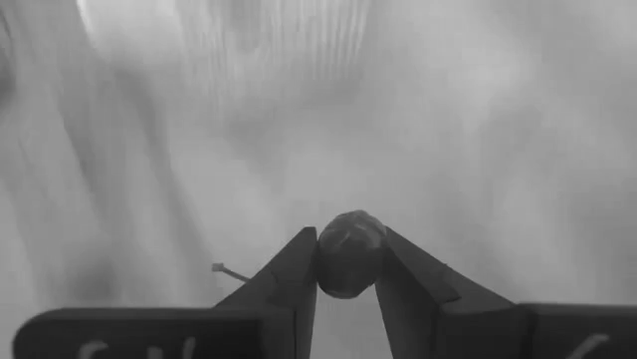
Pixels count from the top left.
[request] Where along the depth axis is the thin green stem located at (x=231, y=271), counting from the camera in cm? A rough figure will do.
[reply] 18cm
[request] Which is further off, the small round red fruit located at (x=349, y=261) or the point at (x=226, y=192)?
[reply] the point at (x=226, y=192)
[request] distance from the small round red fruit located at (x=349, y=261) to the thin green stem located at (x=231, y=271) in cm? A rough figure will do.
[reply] 11cm
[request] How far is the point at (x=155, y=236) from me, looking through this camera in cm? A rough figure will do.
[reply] 19cm
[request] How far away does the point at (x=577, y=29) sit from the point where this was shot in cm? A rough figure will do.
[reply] 22cm
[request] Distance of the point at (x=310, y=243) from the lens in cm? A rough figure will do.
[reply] 9cm
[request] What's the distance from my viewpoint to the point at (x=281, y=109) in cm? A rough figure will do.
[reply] 21cm
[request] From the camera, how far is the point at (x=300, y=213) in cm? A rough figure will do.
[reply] 19cm
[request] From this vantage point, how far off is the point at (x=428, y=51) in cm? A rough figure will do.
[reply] 22cm
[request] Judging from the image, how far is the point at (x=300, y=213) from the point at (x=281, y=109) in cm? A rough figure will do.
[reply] 7cm
